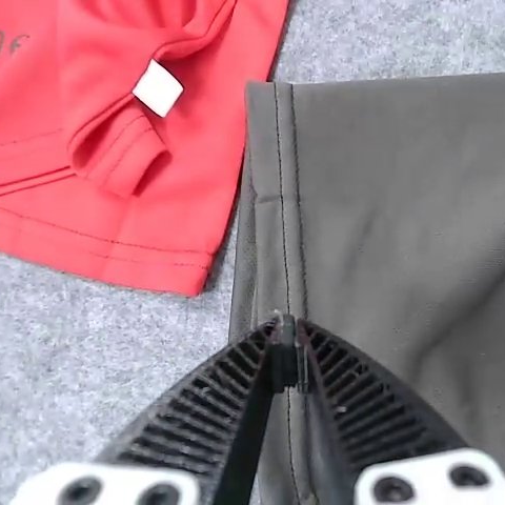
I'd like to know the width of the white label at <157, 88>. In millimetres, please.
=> 17 millimetres
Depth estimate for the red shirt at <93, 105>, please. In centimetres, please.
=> 18.9 centimetres
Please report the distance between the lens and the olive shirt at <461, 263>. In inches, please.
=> 7.1 inches
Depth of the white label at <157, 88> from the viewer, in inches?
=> 7.5 inches
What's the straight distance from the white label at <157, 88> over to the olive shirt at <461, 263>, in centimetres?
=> 13.6 centimetres
